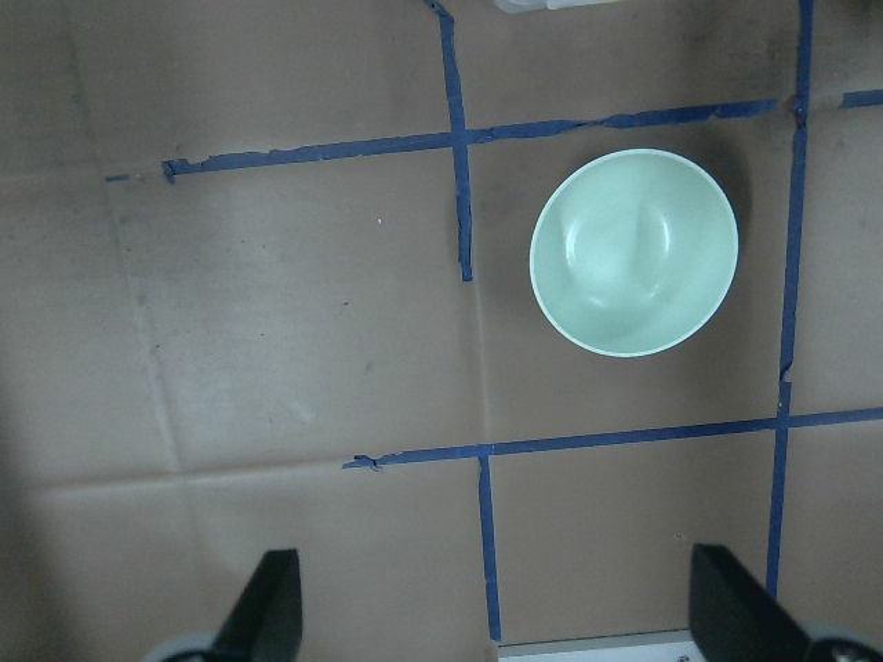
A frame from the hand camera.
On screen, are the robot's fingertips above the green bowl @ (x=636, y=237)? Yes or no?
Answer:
No.
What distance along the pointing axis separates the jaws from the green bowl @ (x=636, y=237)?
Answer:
Around 30.9 cm.
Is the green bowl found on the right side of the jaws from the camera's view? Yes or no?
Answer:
Yes.
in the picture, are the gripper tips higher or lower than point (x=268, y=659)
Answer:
Higher.
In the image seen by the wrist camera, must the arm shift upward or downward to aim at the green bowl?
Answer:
Up.
